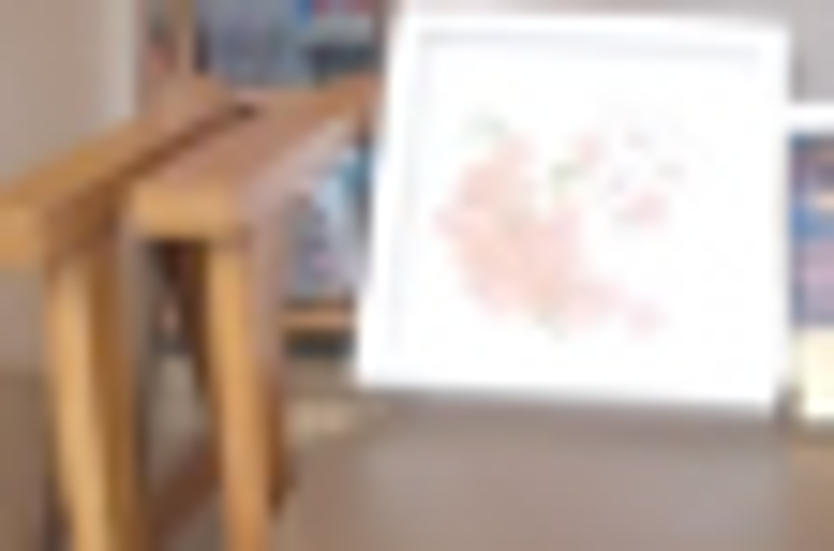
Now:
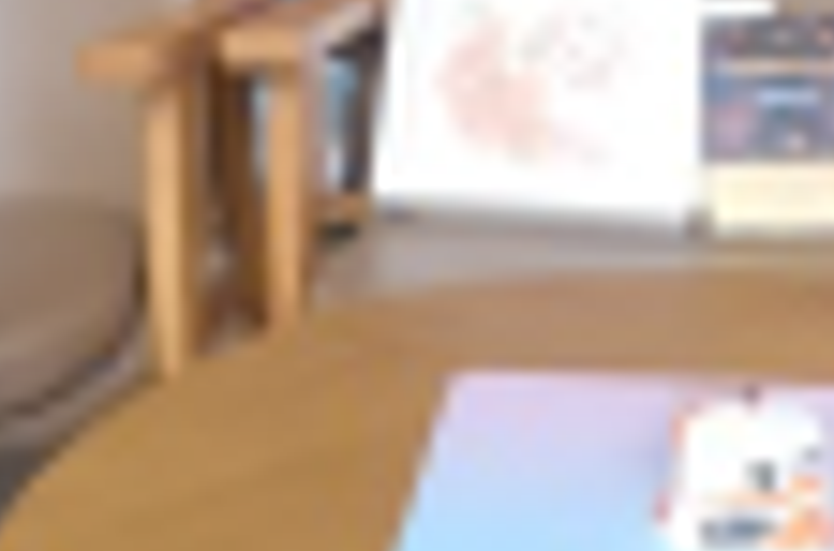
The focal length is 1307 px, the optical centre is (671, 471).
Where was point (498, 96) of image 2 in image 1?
[521, 240]
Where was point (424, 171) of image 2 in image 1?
[425, 344]
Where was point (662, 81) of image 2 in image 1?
[734, 217]
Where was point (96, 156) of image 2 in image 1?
[26, 312]
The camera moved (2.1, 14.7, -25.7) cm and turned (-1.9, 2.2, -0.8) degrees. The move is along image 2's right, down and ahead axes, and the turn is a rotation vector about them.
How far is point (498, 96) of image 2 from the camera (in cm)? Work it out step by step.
Match in image 1: (521, 240)
Lens distortion: too large to triangulate
Estimated depth ≈ 113.0 cm
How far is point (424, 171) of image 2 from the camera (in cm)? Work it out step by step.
Match in image 1: (425, 344)
Lens distortion: too large to triangulate
Estimated depth ≈ 111.7 cm
